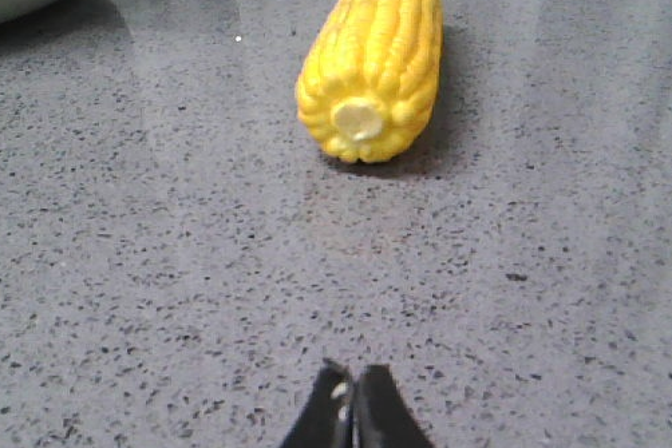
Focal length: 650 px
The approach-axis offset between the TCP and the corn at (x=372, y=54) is 13 cm.
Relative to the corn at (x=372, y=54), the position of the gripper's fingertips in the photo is lower.
